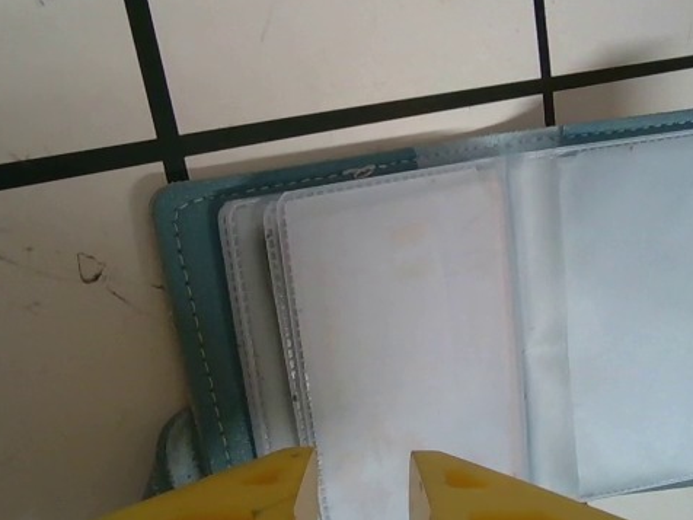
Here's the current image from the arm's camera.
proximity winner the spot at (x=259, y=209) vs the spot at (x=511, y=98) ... The spot at (x=259, y=209).
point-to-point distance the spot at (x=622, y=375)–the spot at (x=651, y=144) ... 0.059 m.
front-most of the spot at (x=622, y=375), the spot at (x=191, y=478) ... The spot at (x=191, y=478).
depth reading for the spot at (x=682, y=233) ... 0.142 m.
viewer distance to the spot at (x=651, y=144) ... 0.136 m.
